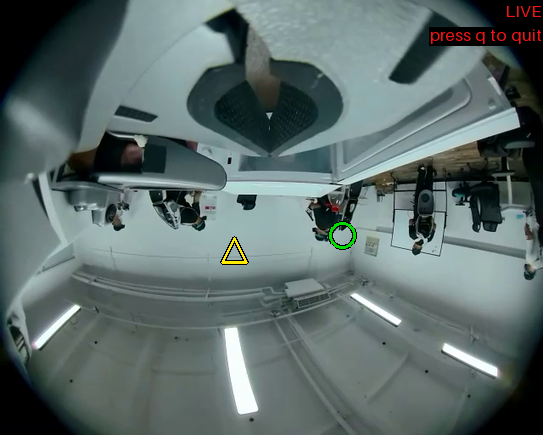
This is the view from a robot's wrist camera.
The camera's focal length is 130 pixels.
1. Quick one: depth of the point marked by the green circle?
3.63 m
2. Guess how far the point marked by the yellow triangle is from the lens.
2.65 m
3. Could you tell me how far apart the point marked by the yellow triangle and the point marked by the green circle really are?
3.16 m
